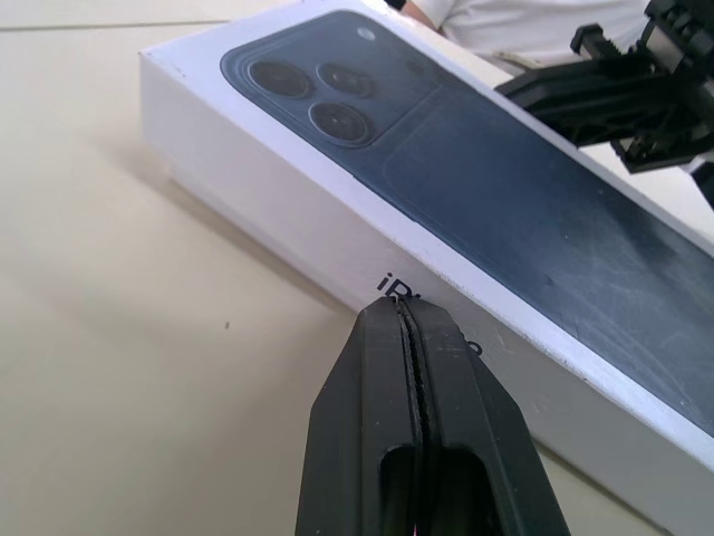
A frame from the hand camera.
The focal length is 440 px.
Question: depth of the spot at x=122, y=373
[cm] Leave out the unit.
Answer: 8.8

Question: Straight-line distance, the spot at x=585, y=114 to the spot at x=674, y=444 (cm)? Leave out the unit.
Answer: 11.4

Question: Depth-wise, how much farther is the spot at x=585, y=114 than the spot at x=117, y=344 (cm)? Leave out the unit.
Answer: 6.4

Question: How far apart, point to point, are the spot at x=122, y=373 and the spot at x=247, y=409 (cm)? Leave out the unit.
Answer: 2.6

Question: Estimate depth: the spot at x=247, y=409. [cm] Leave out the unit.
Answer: 9.0

